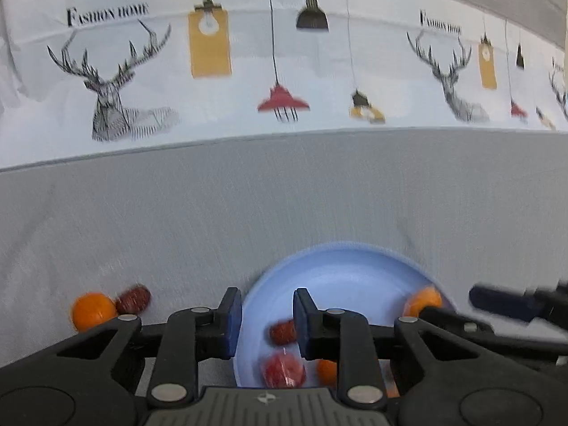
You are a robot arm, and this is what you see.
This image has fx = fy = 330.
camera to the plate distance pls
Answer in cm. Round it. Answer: ~30 centimeters
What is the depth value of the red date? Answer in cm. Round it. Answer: ~25 centimeters
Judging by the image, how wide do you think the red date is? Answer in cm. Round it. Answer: ~2 centimeters
